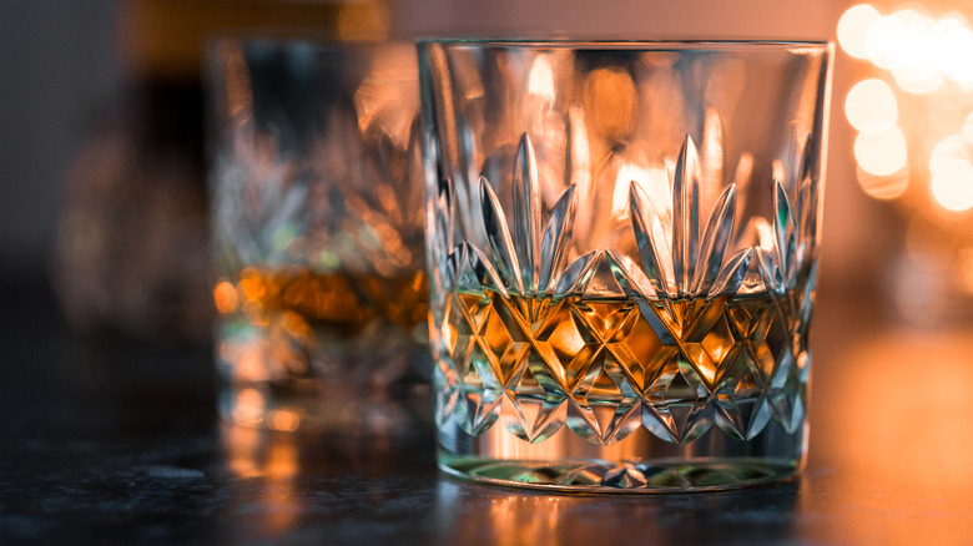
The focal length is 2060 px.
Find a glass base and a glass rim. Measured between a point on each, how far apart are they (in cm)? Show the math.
Glass base: at (621, 460), depth ≈ 41.5 cm
Glass rim: at (625, 45), depth ≈ 40.9 cm
Difference in the image plane ≈ 8.3 cm
Depth difference = 41.5 − 40.9 = 0.6 cm
Distance = √(difference in the image plane² + depth difference²) = √(8.3² + 0.6²) = 8.3 cm
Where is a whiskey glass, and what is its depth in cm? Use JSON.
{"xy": [621, 257], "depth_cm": 41.4}
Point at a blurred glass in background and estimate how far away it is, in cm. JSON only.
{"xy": [319, 232], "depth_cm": 51.8}
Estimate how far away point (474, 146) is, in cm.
42.8
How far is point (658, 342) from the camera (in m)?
0.41
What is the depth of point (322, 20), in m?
0.63
